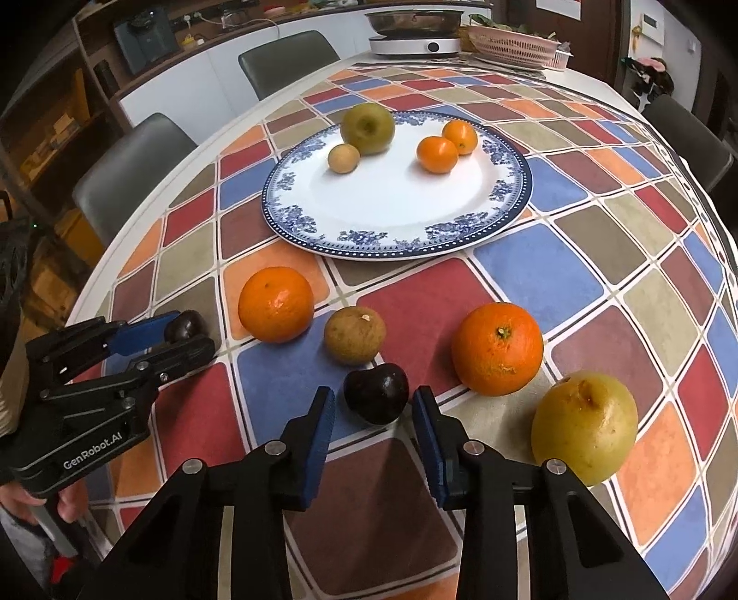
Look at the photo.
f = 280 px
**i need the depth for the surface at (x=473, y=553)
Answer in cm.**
4.2 centimetres

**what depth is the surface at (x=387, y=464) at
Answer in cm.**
11.5 centimetres

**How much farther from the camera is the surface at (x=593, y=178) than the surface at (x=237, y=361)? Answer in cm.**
3.7 centimetres

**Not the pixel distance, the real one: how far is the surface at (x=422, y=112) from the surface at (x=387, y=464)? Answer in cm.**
31.7 centimetres

